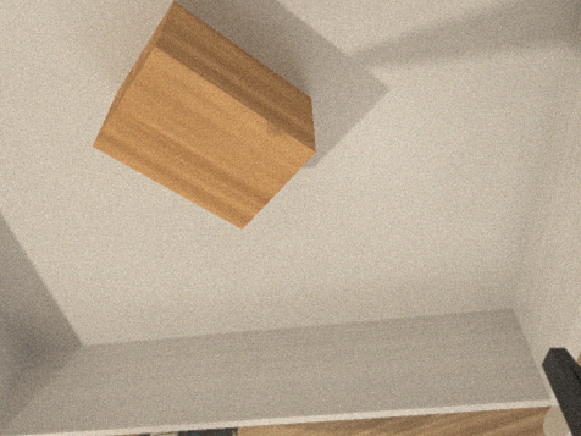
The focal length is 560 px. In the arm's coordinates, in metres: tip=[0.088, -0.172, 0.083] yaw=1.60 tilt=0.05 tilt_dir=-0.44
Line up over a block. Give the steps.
Block: at (209, 120)
Going straight down, the gripper lands at: (271, 152)
Offset right in the picture: about -0.016 m
Offset up in the picture: about 0.009 m
Picture right, in the arm's axes = (cos(yaw), sin(yaw)) = (cos(1.60), sin(1.60)) = (-0.029, 1.000)
Picture up, in the arm's axes = (-sin(yaw), cos(yaw)) = (-1.000, -0.029)
Move = offset right * picture right + offset up * picture up = -0.016 * (-0.029, 1.000) + 0.009 * (-1.000, -0.029) = (-0.009, -0.016) m
New position = tip + move = (0.088, -0.172) + (-0.009, -0.016) = (0.079, -0.188) m
Length of the move = sqrt((-0.009)^2 + (-0.016)^2) = 0.018 m
Lined up before the move (within 0.02 m)? 0.018 < 0.02, so yes
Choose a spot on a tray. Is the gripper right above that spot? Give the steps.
Tray: at (326, 276)
Going straight down, the gripper lands at: (271, 152)
Offset right in the picture: about 0.023 m
Offset up in the picture: about -0.080 m
Picture right, in the arm's axes = (cos(yaw), sin(yaw)) = (cos(1.60), sin(1.60)) = (-0.029, 1.000)
Picture up, in the arm's axes = (-sin(yaw), cos(yaw)) = (-1.000, -0.029)
Move = offset right * picture right + offset up * picture up = 0.023 * (-0.029, 1.000) + (-0.080) * (-1.000, -0.029) = (0.079, 0.025) m
New position = tip + move = (0.088, -0.172) + (0.079, 0.025) = (0.167, -0.147) m
Length of the move = sqrt(0.079^2 + 0.025^2) = 0.083 m
Lined up (within 0.02 m)? 0.083 >= 0.02, so no
